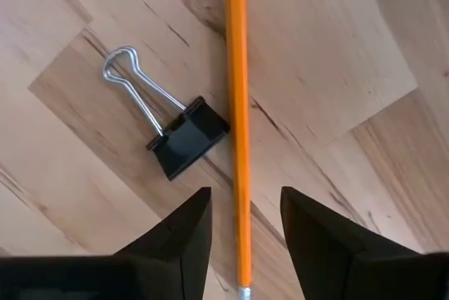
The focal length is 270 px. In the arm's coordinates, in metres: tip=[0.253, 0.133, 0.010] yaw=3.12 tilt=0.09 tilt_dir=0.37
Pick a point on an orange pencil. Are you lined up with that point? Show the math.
Orange pencil: pixel (242, 133)
Spot straight below the gripper: (250, 177)
Offset right in the picture ≈ -0.004 m
Offset up in the picture ≈ 0.021 m
Picture right, in the arm's axes = (cos(yaw), sin(yaw)) = (cos(3.12), sin(3.12)) = (-1.000, 0.022)
Picture up, in the arm's axes = (-sin(yaw), cos(yaw)) = (-0.022, -1.000)
Move = offset right × picture right + offset up × picture up = -0.004 × (-1.000, 0.022) + 0.021 × (-0.022, -1.000) = (0.004, -0.021) m
New position = tip + move = (0.253, 0.133) + (0.004, -0.021) = (0.257, 0.112) m
Length of the move = √(0.004² + (-0.021)²) = 0.021 m
Lined up (within 0.02 m)? 0.021 ≥ 0.02, so no
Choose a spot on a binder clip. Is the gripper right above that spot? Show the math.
Binder clip: pixel (198, 129)
Spot straight below the gripper: (250, 177)
Offset right in the picture ≈ -0.022 m
Offset up in the picture ≈ 0.023 m
Picture right, in the arm's axes = (cos(yaw), sin(yaw)) = (cos(3.12), sin(3.12)) = (-1.000, 0.022)
Picture up, in the arm's axes = (-sin(yaw), cos(yaw)) = (-0.022, -1.000)
Move = offset right × picture right + offset up × picture up = -0.022 × (-1.000, 0.022) + 0.023 × (-0.022, -1.000) = (0.021, -0.023) m
New position = tip + move = (0.253, 0.133) + (0.021, -0.023) = (0.274, 0.110) m
Length of the move = √(0.021² + (-0.023)²) = 0.031 m
Lined up (within 0.02 m)? 0.031 ≥ 0.02, so no
